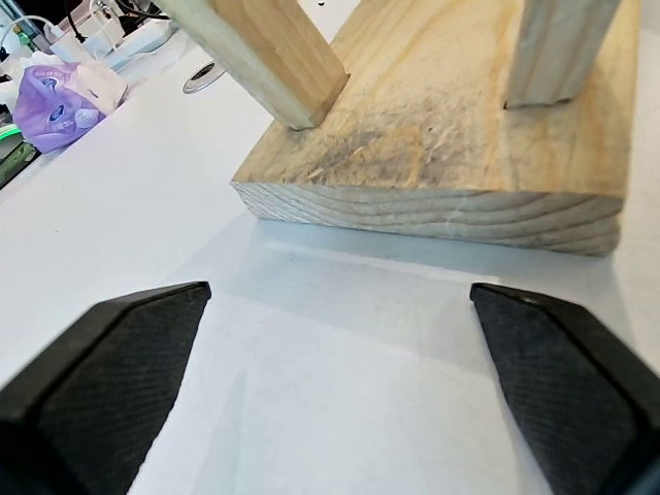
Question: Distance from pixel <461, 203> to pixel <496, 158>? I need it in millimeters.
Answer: 15 millimeters

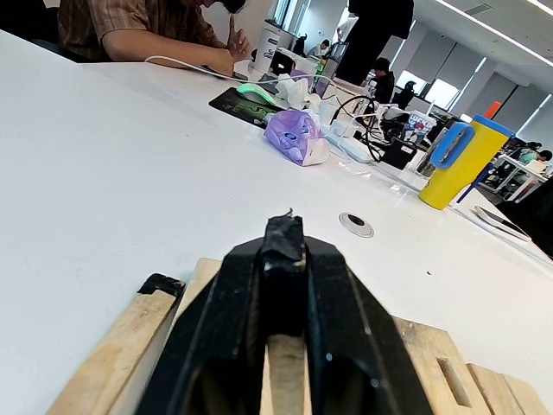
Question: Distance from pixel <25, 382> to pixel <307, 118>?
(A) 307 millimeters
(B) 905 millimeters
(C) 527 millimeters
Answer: C

